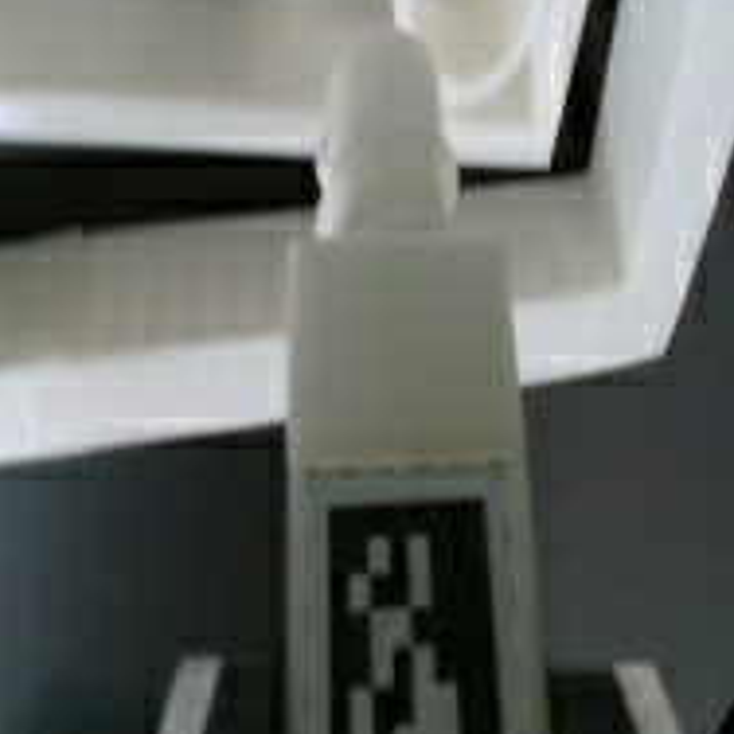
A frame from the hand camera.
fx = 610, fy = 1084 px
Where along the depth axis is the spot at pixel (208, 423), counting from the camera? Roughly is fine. About 18 centimetres from the camera.
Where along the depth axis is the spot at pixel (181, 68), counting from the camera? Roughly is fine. About 14 centimetres from the camera.
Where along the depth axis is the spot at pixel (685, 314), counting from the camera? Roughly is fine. About 23 centimetres from the camera.
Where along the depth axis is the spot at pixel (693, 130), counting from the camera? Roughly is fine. About 15 centimetres from the camera.
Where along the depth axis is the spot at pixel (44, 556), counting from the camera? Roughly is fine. About 24 centimetres from the camera.
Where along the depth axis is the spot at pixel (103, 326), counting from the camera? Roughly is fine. About 17 centimetres from the camera.
